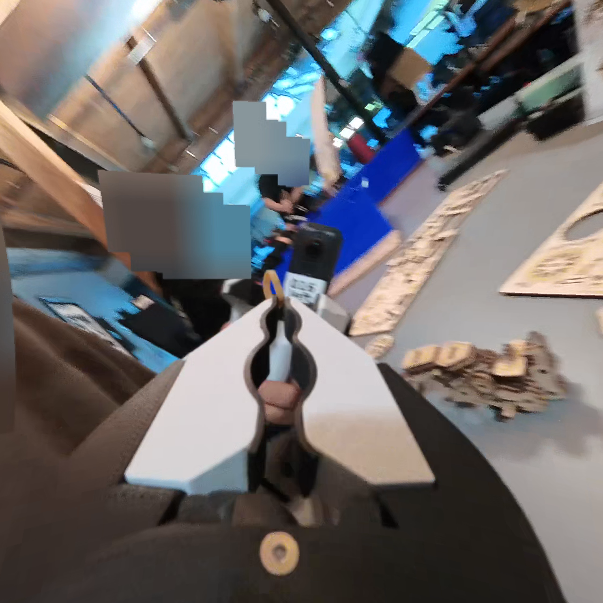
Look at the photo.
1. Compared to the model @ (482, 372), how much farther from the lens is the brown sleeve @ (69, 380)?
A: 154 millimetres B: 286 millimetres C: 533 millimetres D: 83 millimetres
D
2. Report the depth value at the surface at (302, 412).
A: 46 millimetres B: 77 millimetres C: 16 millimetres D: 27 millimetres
B
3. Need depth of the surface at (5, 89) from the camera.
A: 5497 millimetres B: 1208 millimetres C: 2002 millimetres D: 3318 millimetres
C
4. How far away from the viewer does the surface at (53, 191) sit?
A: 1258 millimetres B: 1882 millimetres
B
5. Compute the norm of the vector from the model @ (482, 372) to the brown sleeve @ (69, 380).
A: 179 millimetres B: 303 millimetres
B
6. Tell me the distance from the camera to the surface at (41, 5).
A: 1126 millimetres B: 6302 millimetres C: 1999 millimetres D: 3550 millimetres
C
